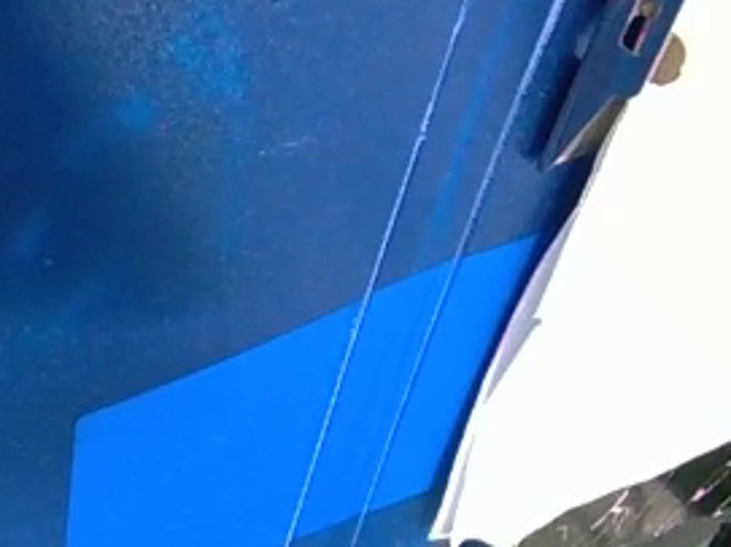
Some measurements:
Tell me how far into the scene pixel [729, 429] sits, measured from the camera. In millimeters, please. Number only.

329

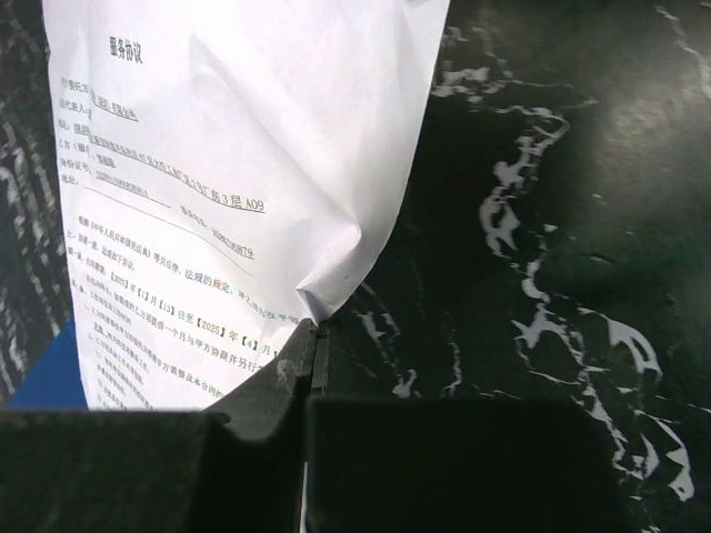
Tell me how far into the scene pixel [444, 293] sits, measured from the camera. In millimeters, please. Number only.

242

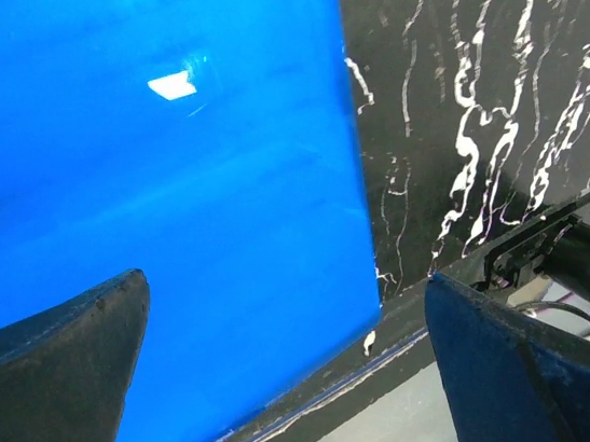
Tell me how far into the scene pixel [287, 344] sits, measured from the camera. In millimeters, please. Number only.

295

